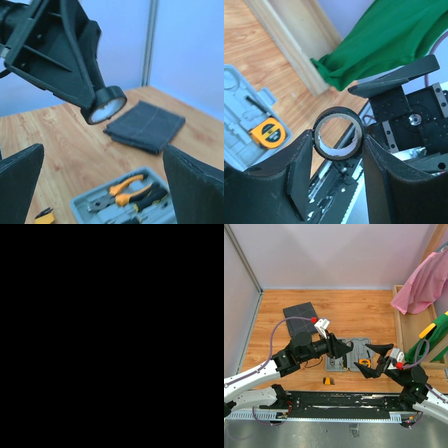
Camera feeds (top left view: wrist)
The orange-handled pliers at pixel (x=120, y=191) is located 12 in from the end effector's fingertips.
